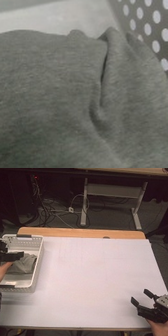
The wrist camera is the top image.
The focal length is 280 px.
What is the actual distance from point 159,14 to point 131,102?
67 millimetres

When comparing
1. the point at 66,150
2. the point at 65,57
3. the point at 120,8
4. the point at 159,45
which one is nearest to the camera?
the point at 66,150

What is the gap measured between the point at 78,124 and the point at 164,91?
0.175ft

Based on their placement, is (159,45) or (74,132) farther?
(159,45)

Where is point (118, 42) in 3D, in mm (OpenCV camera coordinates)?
(22, -27, 182)

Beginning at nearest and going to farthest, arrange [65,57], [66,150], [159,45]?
[66,150] < [65,57] < [159,45]

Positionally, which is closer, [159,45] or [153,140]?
[153,140]

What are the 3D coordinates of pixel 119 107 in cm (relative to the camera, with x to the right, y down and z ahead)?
(2.0, 1.4, 16.7)

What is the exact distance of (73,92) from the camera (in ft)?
0.536

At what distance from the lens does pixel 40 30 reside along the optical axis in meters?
0.238

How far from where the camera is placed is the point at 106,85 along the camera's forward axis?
170 mm

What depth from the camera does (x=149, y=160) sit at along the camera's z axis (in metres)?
0.163

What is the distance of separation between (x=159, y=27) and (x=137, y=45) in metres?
0.028

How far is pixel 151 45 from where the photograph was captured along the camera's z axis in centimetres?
21.1

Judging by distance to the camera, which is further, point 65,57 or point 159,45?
point 159,45

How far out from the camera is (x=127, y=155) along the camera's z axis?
0.161 metres

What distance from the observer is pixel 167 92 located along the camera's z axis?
0.549 ft

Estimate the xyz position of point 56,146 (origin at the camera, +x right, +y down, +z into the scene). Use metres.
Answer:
(-0.015, 0.032, 0.149)

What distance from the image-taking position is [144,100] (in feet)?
0.538

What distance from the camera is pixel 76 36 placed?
0.182 metres

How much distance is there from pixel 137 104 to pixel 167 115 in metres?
0.017

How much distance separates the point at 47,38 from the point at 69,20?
0.071 meters

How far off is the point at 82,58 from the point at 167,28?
0.062 meters
